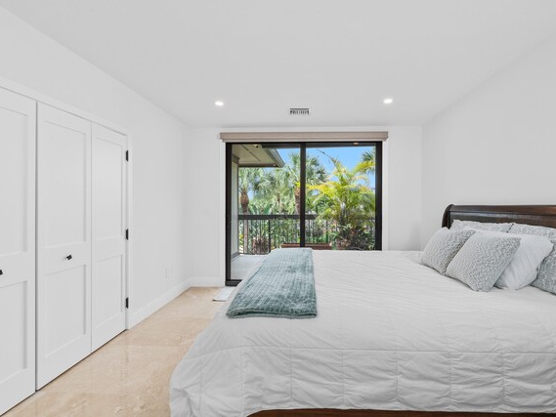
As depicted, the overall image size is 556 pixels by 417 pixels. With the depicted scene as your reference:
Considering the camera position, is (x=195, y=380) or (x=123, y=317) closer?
(x=195, y=380)

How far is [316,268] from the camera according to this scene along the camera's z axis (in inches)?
89.6

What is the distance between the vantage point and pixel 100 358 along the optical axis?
94.2 inches

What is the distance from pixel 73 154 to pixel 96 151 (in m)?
0.24

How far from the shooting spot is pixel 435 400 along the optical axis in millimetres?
1141

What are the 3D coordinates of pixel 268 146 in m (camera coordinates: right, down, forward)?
(-0.14, -0.95, 4.35)

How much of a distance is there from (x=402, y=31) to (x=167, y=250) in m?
3.45

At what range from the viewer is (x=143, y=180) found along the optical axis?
3.23 metres

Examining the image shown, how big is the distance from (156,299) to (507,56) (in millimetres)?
4198

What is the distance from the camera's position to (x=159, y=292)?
3.56 meters

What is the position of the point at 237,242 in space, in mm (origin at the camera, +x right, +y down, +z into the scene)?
(-633, 554, 4580)

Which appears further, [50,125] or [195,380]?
[50,125]

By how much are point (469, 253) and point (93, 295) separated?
9.77 ft

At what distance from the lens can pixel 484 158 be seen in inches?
101

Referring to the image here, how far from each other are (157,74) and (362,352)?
275 centimetres

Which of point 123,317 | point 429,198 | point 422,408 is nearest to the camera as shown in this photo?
point 422,408

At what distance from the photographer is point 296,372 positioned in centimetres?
120

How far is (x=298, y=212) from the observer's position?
4.37 m

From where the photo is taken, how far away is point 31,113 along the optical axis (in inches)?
77.1

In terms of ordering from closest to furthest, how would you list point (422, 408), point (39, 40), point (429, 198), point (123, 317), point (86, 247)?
1. point (422, 408)
2. point (39, 40)
3. point (86, 247)
4. point (123, 317)
5. point (429, 198)

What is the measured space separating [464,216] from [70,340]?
11.9 feet

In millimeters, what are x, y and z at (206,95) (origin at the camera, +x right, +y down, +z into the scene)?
(-754, -1216, 3053)
